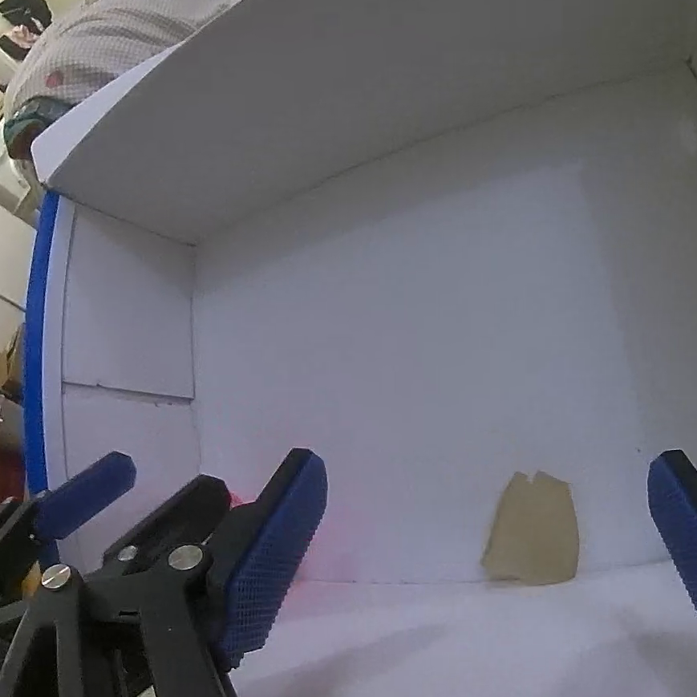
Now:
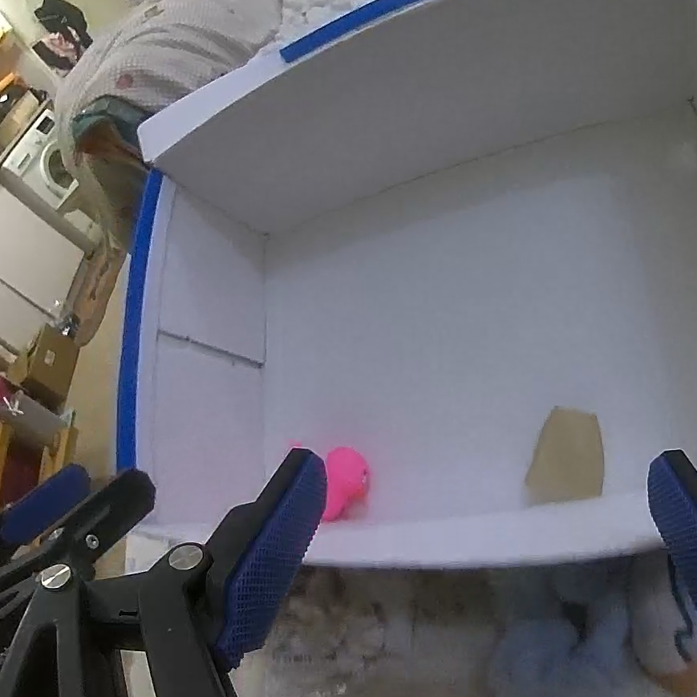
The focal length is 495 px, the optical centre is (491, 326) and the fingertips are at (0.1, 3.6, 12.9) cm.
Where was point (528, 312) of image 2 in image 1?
[484, 343]
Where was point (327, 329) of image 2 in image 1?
[255, 360]
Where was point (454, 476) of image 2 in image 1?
[401, 546]
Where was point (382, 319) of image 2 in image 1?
[313, 349]
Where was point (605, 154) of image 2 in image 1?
[582, 131]
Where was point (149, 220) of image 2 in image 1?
[45, 250]
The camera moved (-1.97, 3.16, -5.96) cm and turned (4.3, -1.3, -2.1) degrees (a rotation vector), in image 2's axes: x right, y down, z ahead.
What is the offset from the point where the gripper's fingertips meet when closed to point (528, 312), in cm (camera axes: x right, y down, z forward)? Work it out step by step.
In image 1: (484, 343)
Lens distortion: small
Without the rotation = (484, 343) rotated by (-4.3, 1.3, 2.1) degrees = (494, 380)
Parallax in y = 380 − 312 = 68 px
Pixels from centre = 380 − 326 = 54 px
Depth = (focal length × move down − pixels from centre × move ahead) / parallax = (495 × 3.16 − 54 × (-5.96)) / 68 = (1564.2 − (-321.84)) / 68 = 1886.04 / 68 = 27.7 cm
Right of the camera = (x − centre x) × depth / focal length = (528 − 491) × 27.7 / 495 = 2.1 cm
Down from the camera = (y − centre y) × depth / focal length = (312 − 326) × 27.7 / 495 = -0.8 cm
From the fingertips = (right, down, depth) − fingertips = (2.1, -0.8, 27.7) − (0.1, 3.6, 12.9) = (2.0, -4.4, 14.8) cm
Between the fingers? no
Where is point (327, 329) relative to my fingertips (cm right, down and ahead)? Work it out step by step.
In image 1: (255, 360)
Lens distortion: too large to triangulate
Estimated depth ≈ 31.6 cm
Right of the camera ≈ -10.9 cm
Down from the camera ≈ 0.2 cm
From the fingertips = (right, down, depth) − fingertips = (-10.9, 0.2, 31.6) − (0.1, 3.6, 12.9) = (-11.0, -3.4, 18.7) cm
Between the fingers? no
